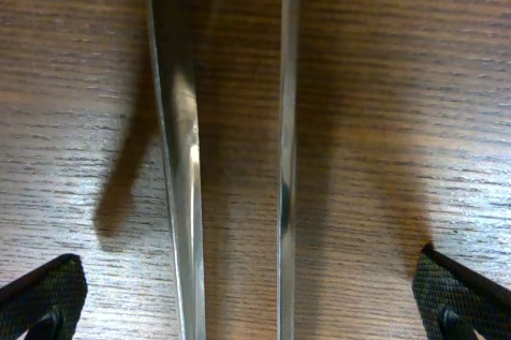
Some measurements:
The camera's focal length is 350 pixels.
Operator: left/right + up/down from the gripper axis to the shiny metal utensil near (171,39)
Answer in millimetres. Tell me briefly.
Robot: It's 16mm to the left and 60mm up.
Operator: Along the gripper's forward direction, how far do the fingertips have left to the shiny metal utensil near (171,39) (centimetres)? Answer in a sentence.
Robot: In the gripper's forward direction, the gap from the tips to the shiny metal utensil near (171,39) measures 0.6cm.
